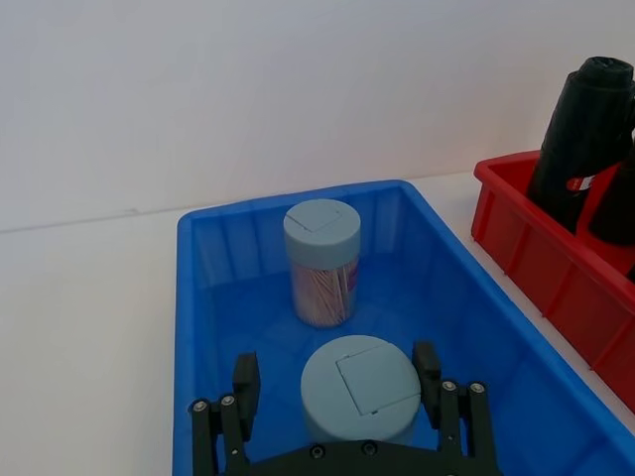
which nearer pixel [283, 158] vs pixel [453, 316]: Pixel [453, 316].
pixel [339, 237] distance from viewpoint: 0.227 m.
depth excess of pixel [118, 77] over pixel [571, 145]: 0.063 m.
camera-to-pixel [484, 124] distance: 0.426 m.
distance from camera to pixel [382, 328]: 0.274 m.
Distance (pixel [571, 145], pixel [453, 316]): 0.134 m.
